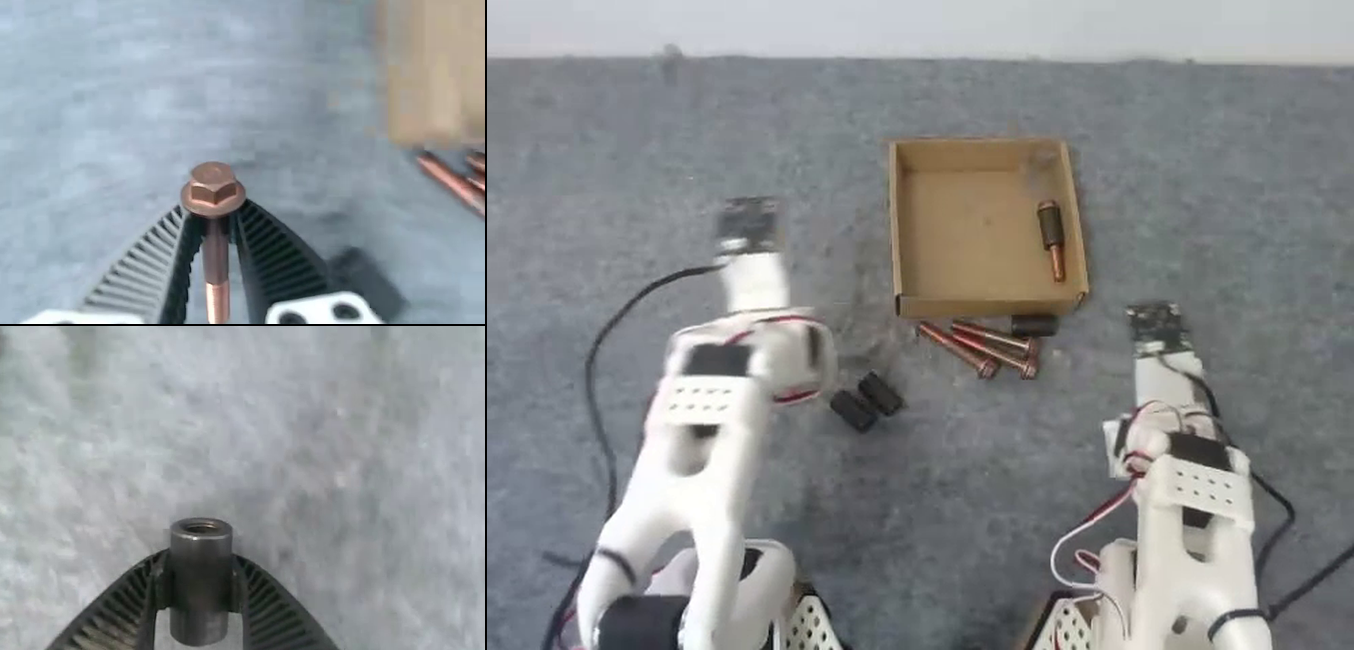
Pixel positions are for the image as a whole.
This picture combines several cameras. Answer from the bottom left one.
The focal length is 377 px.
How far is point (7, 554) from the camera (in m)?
0.121
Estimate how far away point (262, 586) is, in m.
0.109
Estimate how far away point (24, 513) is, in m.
0.121
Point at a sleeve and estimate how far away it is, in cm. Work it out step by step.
Position in the image: (200, 586)
Edges: (202, 518), (203, 645)
Apparent span = √((203 - 202)² + (645 - 518)²) = 127 px
Physical span ≈ 3.9 cm
Depth = focal length · physical span / apparent span = 377 · 3.9 / 127 = 11.6 cm
